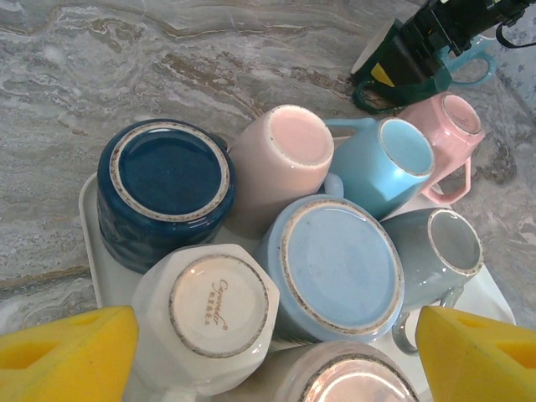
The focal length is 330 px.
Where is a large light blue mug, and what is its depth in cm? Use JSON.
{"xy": [383, 163], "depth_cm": 25.1}
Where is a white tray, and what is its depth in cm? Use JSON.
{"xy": [114, 282], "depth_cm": 23.6}
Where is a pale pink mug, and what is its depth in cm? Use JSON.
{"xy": [445, 117], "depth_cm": 28.7}
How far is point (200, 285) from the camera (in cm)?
15.0
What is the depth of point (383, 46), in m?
0.382
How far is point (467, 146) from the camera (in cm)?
29.2
